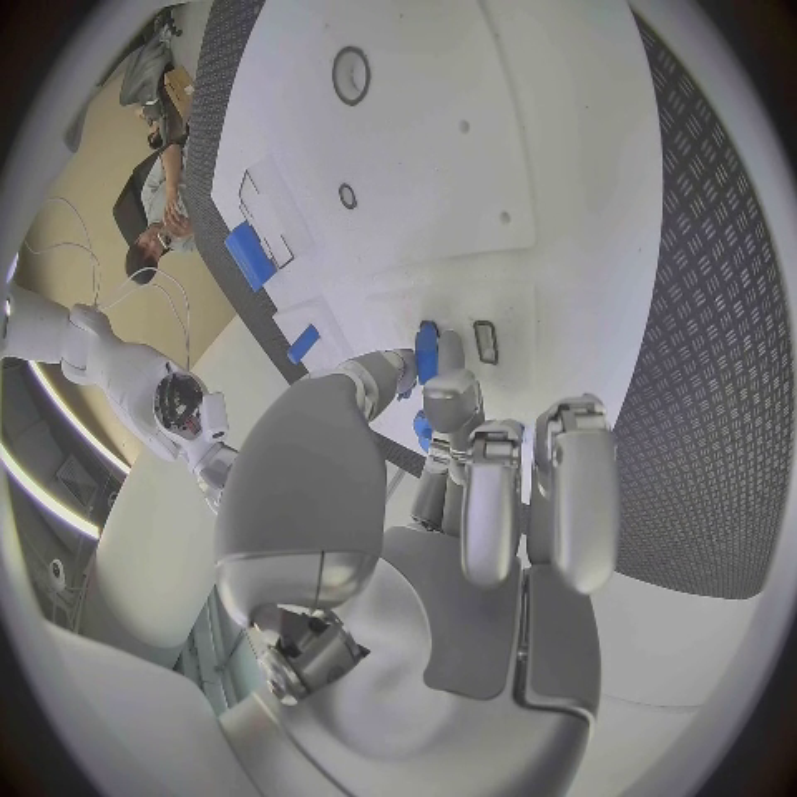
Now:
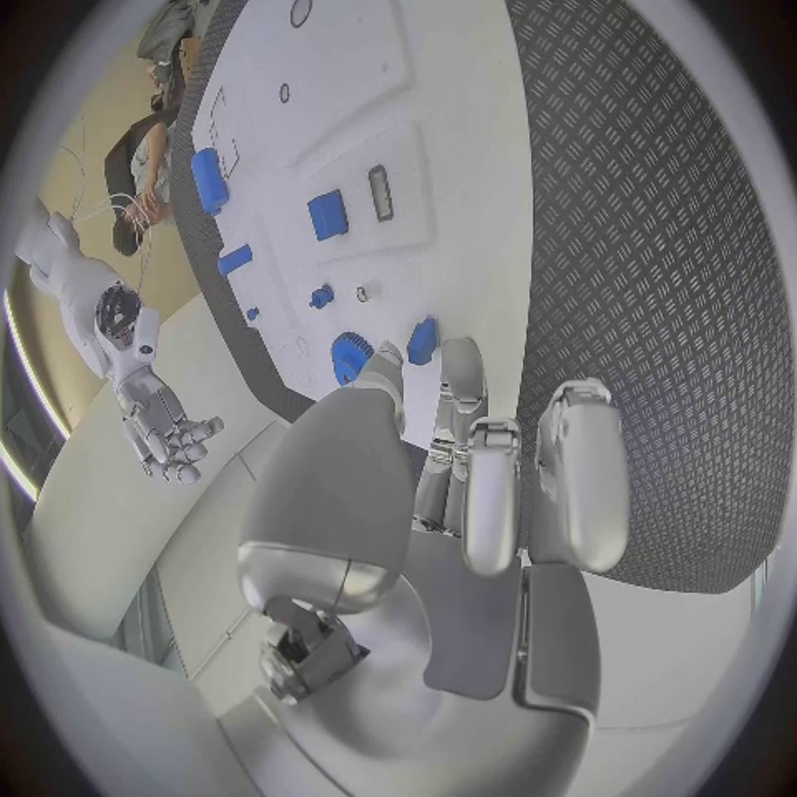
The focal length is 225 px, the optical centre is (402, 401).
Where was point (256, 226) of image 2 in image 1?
[322, 313]
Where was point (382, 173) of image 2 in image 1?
[490, 328]
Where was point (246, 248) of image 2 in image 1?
[311, 329]
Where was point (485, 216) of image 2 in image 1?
[584, 382]
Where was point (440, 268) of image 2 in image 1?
[536, 402]
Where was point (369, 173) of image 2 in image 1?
[474, 323]
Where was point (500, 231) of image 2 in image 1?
[594, 394]
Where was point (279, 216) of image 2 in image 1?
[351, 310]
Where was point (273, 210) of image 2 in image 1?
[341, 301]
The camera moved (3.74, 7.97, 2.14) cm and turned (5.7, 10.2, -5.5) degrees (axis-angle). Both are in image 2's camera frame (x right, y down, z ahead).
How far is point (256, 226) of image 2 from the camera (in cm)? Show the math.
In image 1: (322, 313)
Lens distortion: too large to triangulate
Estimated depth ≈ 16.6 cm
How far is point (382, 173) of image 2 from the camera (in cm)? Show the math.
In image 1: (490, 328)
Lens distortion: too large to triangulate
Estimated depth ≈ 9.4 cm
